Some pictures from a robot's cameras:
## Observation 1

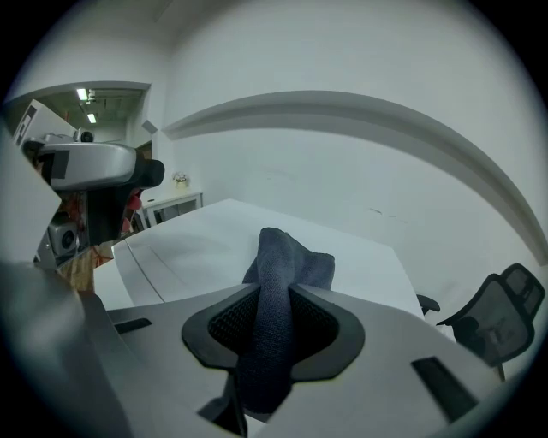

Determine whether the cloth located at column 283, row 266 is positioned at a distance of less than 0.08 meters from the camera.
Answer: no
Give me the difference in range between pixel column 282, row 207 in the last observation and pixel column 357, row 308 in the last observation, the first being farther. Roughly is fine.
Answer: Looks like 0.79 meters.
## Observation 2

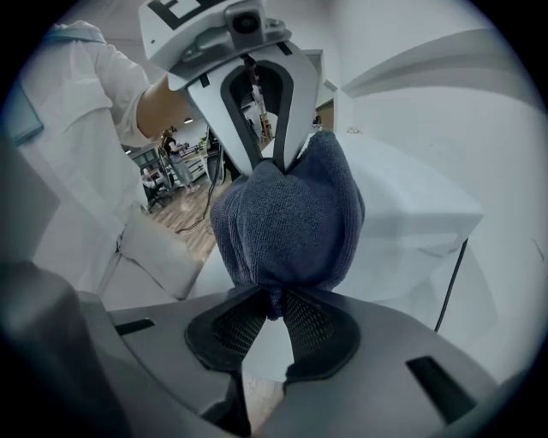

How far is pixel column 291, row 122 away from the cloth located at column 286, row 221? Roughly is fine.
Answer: Looks like 0.07 meters.
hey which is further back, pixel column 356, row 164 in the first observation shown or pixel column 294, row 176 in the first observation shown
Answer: pixel column 294, row 176 in the first observation shown
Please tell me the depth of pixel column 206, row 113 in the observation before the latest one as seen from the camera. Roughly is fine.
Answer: Roughly 0.78 meters.
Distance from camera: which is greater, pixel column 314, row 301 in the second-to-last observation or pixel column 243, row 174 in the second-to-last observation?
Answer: Looks like pixel column 243, row 174 in the second-to-last observation.
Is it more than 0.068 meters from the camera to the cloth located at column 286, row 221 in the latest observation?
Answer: yes
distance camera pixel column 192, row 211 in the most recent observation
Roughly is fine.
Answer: Close to 2.14 meters.
